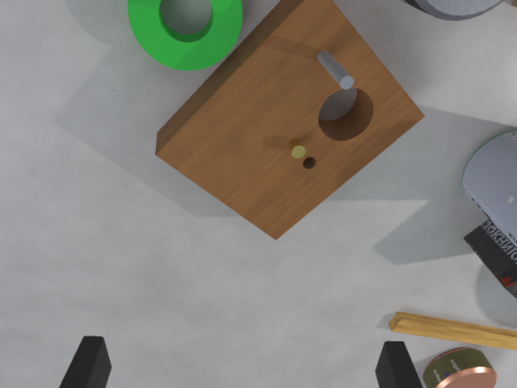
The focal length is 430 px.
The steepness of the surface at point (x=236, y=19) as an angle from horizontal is 0°.
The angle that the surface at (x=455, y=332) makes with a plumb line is 89°.
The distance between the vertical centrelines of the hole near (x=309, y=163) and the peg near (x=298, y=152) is 0.019 m.
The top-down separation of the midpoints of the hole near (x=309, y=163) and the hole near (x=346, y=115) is 0.042 m.
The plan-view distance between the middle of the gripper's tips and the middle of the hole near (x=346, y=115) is 0.091 m.
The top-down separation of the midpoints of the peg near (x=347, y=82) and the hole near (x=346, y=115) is 0.045 m.
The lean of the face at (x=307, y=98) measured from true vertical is 90°.
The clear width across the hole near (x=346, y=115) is 0.039 m.
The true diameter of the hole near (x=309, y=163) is 0.010 m.
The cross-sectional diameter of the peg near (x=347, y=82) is 0.007 m.
